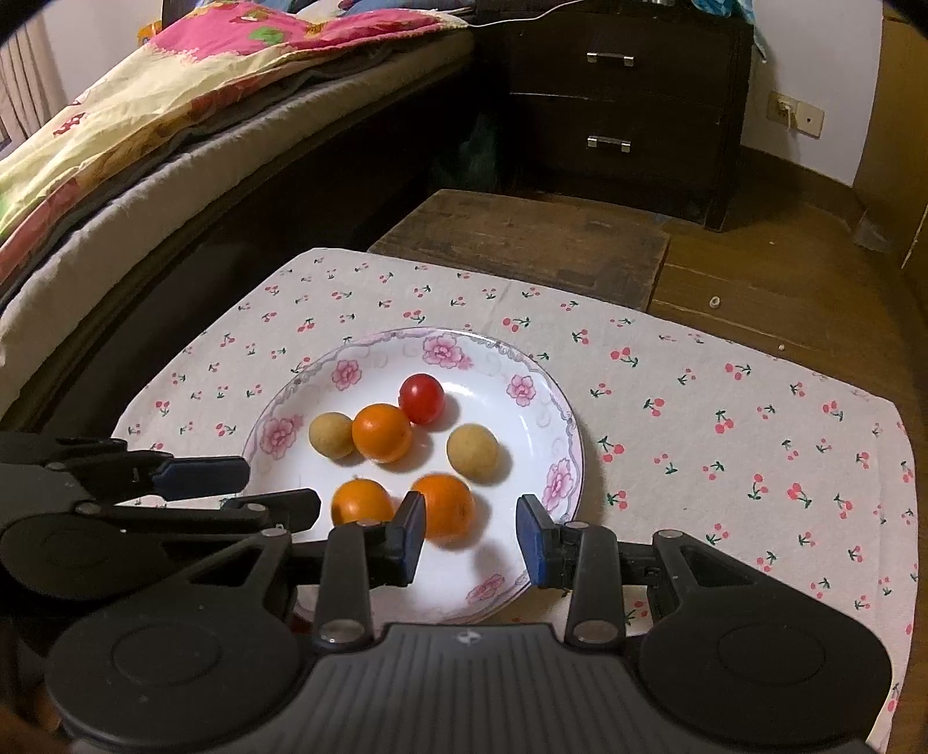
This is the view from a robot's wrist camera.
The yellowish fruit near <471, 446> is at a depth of 21.7 cm.
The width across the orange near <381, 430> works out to 3.3 cm.
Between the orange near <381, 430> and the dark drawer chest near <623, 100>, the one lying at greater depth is the dark drawer chest.
